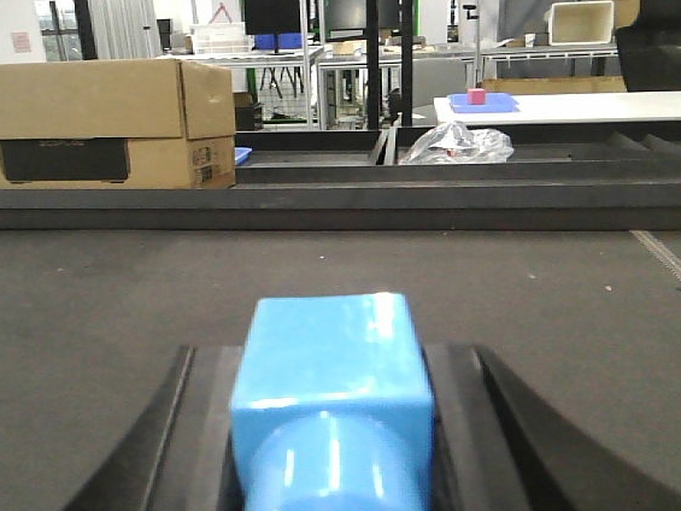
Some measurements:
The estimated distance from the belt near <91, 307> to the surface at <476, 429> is 31 inches.
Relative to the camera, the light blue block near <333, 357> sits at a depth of 4 inches.
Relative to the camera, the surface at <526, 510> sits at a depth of 3 inches.
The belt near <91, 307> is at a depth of 31 inches.
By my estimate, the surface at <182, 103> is 39 inches from the camera.
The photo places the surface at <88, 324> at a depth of 29 inches.
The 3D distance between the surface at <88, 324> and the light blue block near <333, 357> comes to 29 inches.
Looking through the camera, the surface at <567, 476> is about 3 inches away.
